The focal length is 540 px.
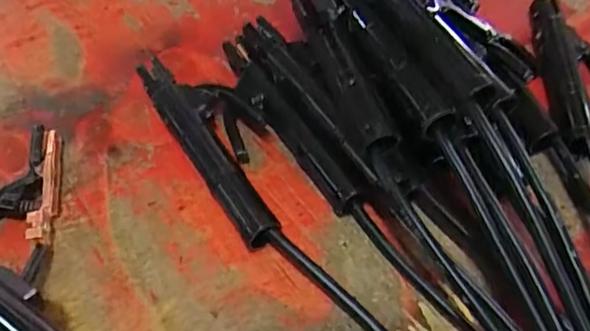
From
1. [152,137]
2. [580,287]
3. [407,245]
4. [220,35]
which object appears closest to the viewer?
[580,287]

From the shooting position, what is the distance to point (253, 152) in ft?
1.42

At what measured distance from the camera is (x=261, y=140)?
0.44 meters

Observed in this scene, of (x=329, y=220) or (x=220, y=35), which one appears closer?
(x=329, y=220)

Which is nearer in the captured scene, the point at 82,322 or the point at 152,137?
the point at 82,322

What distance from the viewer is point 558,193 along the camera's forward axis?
42.8 cm

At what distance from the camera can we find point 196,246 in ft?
1.26

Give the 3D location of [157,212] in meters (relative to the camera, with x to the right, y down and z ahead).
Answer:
(-0.103, 0.035, 0.398)

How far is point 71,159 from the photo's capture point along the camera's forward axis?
0.42 m

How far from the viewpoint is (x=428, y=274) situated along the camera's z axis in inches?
15.09

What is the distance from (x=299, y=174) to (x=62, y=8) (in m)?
0.29

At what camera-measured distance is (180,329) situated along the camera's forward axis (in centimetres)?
34.9

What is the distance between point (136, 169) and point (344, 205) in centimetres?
16.5

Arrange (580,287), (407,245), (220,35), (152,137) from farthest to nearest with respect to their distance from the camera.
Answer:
1. (220,35)
2. (152,137)
3. (407,245)
4. (580,287)

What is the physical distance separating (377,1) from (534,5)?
0.24 meters

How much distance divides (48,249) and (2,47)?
0.23 meters

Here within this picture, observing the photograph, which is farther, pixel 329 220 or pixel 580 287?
pixel 329 220

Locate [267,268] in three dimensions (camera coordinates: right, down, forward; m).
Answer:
(-0.019, 0.072, 0.378)

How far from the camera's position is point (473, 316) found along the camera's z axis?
1.201 feet

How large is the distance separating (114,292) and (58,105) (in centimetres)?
18.1

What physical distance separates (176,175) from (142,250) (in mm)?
64

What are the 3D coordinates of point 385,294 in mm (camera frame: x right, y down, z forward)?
(62, 89, 371)

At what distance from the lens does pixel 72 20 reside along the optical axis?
50.7 centimetres
